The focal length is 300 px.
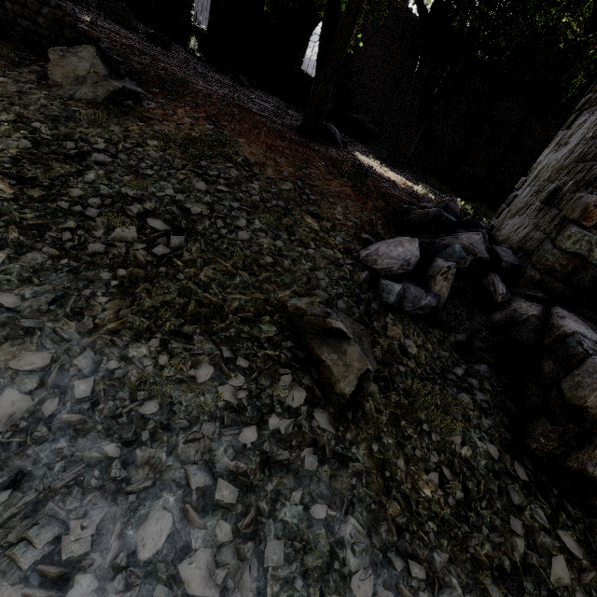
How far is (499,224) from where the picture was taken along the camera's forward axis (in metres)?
8.26

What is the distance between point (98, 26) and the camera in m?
8.15

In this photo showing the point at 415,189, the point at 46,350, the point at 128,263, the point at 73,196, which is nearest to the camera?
the point at 46,350

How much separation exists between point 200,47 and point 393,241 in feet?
69.4

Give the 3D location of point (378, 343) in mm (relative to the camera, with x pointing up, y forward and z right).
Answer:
(-572, 3773, 1008)

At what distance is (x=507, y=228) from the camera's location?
7.28 metres

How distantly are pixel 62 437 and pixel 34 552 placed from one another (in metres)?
0.65

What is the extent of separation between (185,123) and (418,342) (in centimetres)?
580

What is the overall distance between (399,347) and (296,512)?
2.29 meters

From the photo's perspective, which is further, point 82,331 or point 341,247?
point 341,247

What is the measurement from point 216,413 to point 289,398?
2.25 ft

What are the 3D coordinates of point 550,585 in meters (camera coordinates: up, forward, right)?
(-2.48, 2.58, 2.18)

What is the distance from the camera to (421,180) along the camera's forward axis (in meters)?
12.7

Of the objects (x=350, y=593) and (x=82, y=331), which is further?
(x=82, y=331)

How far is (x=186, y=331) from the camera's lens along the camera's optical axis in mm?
2986

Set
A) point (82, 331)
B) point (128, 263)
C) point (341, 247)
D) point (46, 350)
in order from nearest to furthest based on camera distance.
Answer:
point (46, 350) → point (82, 331) → point (128, 263) → point (341, 247)

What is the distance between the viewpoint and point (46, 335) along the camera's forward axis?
2533 mm

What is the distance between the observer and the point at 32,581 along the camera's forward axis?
165 cm

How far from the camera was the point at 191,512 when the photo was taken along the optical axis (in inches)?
79.9

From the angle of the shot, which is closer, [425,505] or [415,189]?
[425,505]

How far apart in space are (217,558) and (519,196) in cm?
997

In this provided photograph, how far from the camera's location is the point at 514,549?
2.67m

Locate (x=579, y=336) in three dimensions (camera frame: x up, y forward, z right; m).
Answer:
(-0.46, 3.62, 3.41)
